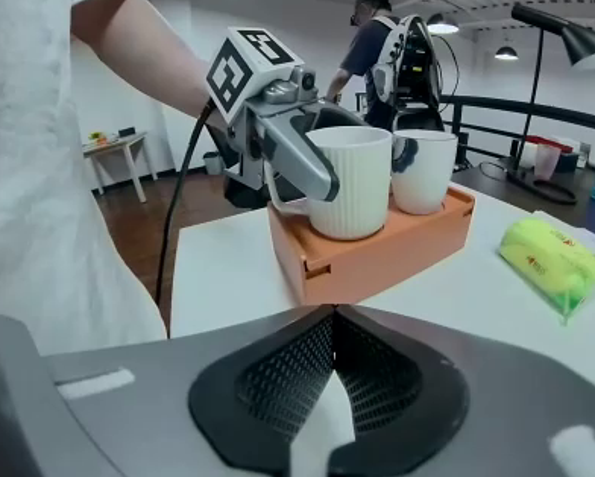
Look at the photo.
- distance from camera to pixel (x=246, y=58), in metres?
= 0.154
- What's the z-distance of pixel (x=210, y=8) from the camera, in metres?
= 2.369
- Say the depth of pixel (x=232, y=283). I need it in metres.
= 0.298
